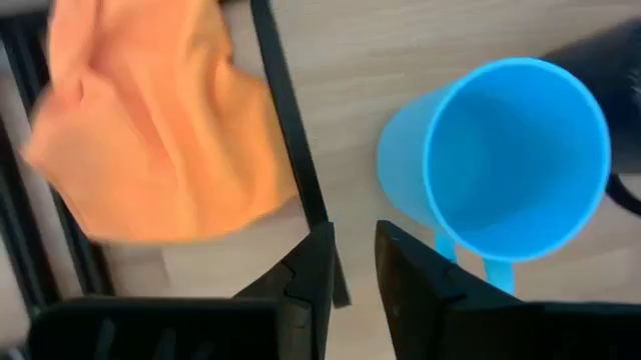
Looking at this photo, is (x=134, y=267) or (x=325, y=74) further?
(x=134, y=267)

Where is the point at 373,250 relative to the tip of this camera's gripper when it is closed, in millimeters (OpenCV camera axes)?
(24, 28, 116)

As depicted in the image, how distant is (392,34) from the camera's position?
0.217 metres

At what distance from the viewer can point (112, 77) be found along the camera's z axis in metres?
0.321

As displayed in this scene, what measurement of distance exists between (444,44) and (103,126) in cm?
30.8

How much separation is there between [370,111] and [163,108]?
8.72 inches

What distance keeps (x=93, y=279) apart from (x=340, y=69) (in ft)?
1.071

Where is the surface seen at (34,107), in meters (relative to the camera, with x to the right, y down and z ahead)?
(-0.288, -0.076, 0.319)

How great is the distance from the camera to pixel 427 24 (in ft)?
0.718

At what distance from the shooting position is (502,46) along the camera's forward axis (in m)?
0.226

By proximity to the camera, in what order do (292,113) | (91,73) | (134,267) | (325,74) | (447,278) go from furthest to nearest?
1. (134,267)
2. (91,73)
3. (325,74)
4. (292,113)
5. (447,278)

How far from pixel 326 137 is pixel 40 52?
0.319 meters

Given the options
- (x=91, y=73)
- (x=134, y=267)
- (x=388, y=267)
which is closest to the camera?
(x=388, y=267)

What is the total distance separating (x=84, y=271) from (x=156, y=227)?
8.1 centimetres

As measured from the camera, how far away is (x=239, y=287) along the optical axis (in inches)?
14.30

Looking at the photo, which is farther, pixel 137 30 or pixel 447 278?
pixel 137 30

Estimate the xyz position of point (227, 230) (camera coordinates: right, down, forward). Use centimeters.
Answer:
(-10.3, 5.1, 35.0)

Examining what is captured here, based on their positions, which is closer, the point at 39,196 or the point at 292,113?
the point at 292,113

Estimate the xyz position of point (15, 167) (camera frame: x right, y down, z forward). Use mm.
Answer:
(-308, -16, 321)

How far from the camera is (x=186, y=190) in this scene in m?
0.337

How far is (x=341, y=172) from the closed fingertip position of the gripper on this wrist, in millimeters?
113

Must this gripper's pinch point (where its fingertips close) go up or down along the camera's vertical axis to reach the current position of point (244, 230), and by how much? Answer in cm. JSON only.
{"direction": "down", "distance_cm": 3.4}

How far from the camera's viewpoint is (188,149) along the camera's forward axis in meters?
0.331

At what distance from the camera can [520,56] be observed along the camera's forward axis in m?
0.228

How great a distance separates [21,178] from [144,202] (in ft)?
0.397

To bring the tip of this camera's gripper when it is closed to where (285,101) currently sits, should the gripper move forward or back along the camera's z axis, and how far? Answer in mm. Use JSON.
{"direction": "forward", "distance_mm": 72}

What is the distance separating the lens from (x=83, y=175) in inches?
12.53
